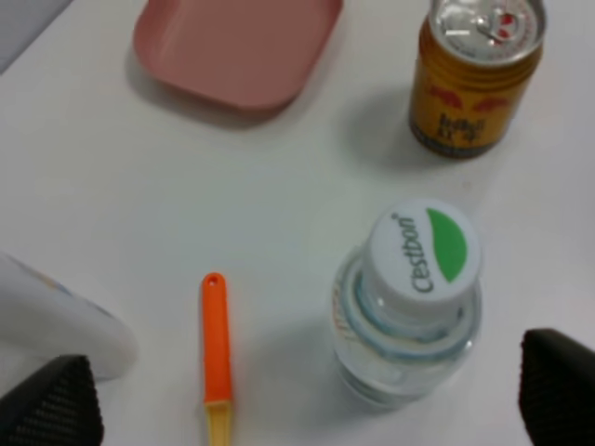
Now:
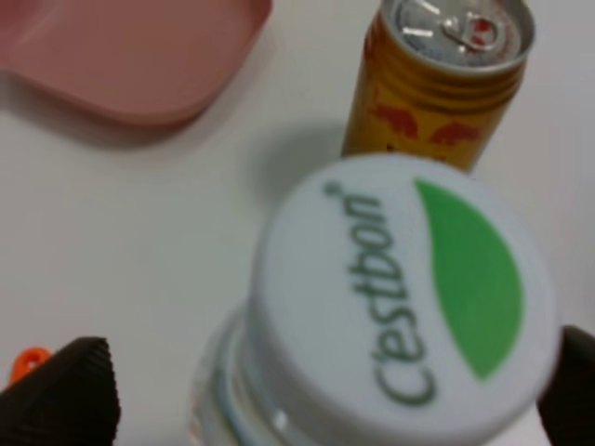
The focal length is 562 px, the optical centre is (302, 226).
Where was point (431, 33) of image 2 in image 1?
[468, 32]
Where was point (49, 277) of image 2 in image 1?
[218, 230]
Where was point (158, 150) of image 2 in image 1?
[272, 127]
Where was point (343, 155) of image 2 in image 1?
[411, 116]
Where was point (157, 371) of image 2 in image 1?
[294, 286]
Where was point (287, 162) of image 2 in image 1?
[369, 124]
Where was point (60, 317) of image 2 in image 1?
[229, 256]
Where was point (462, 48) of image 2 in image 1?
[491, 41]
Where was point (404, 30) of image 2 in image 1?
[447, 32]
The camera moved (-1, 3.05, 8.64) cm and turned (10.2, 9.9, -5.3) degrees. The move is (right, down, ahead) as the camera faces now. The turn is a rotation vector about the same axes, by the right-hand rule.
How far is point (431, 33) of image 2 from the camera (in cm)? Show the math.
Match in image 1: (468, 32)
Lens distortion: small
Corrected for the turn = (468, 32) rotated by (-10.2, -9.9, 5.3) degrees = (373, 154)
Shift in y = 154 − 33 = 121 px
Pixels from centre = 154 − 226 = -72 px
Depth = (focal length × move down − pixels from centre × move ahead) ÷ shift = (562 × 3.05 − (-72) × 8.64) ÷ 121 = (1714.1 − (-622.08)) ÷ 121 = 2336.18 ÷ 121 = 19.3 cm
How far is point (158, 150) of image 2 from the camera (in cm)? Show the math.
Match in image 1: (272, 127)
Lens distortion: small
Corrected for the turn = (272, 127) rotated by (-10.2, -9.9, 5.3) degrees = (179, 220)
Shift in y = 220 − 150 = 70 px
Pixels from centre = 220 − 226 = -6 px
Depth = (focal length × move down − pixels from centre × move ahead) ÷ shift = (562 × 3.05 − (-6) × 8.64) ÷ 70 = (1714.1 − (-51.84)) ÷ 70 = 1765.94 ÷ 70 = 25.2 cm
